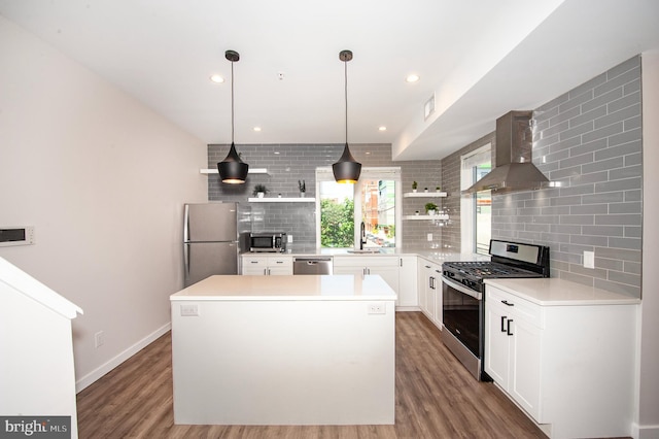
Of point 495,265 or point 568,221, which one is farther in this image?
point 495,265

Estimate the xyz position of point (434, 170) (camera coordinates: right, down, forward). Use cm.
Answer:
(173, -81, 486)

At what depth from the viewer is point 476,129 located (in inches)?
128

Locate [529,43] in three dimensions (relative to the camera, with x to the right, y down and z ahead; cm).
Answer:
(112, -98, 164)

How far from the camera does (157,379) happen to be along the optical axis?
2.60 metres

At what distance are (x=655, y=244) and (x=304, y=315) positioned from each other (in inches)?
85.9

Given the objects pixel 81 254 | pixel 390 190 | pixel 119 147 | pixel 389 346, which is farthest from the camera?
pixel 390 190

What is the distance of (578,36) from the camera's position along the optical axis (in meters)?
1.58

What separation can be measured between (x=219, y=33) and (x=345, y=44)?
2.89 ft

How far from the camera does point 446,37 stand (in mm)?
2070

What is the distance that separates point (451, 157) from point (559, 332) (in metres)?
3.12

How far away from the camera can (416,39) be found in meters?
2.09

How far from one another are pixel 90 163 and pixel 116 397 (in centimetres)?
194

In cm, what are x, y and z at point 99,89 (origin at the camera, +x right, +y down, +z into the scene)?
(-206, -116, 263)

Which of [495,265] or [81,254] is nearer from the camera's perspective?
[81,254]

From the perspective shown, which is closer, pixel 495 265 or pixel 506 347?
pixel 506 347

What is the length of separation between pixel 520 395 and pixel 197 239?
373 cm

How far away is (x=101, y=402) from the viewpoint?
89.7 inches

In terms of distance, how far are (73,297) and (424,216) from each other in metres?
4.17

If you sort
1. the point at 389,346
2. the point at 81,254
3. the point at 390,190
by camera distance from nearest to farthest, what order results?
the point at 389,346, the point at 81,254, the point at 390,190

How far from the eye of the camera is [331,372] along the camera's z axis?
1.99 metres

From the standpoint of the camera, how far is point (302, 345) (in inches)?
78.6

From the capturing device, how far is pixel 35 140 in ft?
6.82
